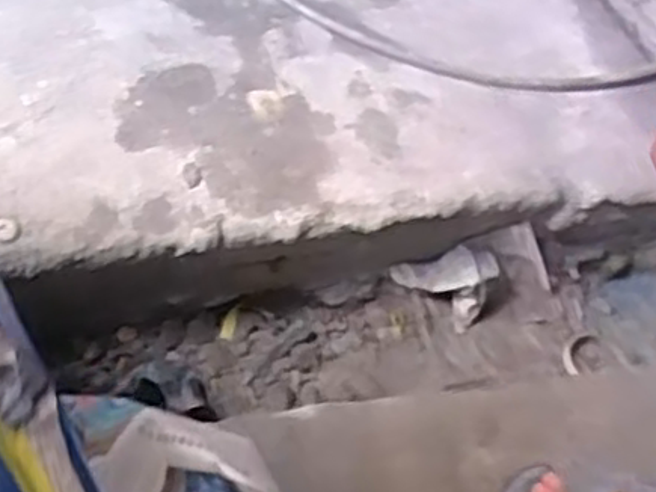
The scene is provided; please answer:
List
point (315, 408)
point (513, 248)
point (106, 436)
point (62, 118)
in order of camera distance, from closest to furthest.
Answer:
point (106, 436), point (315, 408), point (62, 118), point (513, 248)

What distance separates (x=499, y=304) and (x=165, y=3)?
2.106 ft

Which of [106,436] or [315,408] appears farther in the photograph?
[315,408]

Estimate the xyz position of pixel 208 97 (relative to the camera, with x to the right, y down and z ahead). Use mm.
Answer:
(-163, -204, 1283)

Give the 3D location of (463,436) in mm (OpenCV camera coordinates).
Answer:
(135, 194, 1067)

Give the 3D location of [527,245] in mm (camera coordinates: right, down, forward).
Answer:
(261, -7, 1352)

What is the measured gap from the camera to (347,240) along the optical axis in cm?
125.1

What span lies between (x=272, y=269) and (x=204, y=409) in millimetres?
198

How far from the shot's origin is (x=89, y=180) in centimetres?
116.8

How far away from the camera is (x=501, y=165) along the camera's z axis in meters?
1.301

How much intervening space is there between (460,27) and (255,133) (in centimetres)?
38.2

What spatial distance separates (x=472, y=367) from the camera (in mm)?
1350

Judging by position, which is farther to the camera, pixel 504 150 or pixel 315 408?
pixel 504 150

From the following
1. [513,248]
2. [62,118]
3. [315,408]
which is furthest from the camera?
[513,248]

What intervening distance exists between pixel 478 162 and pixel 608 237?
0.245m

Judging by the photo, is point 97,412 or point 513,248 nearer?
point 97,412

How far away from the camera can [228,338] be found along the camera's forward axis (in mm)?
1310

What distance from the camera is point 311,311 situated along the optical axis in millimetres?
1345

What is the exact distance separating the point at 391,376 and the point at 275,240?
26.2 cm

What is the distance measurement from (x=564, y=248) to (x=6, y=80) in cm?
80.5

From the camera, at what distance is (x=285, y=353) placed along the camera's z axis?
4.317ft

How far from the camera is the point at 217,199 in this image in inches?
46.93

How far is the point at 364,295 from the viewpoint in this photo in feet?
4.471
